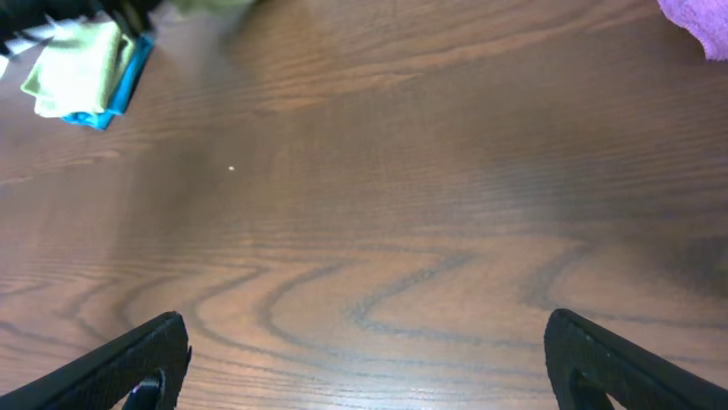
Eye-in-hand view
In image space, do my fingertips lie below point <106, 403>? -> No.
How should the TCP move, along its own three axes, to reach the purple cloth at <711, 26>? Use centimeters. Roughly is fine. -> You'd move 24 cm to the right, 8 cm up and 21 cm forward.
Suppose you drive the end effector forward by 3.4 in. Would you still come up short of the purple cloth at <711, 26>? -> Yes
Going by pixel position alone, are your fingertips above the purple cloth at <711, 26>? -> No.
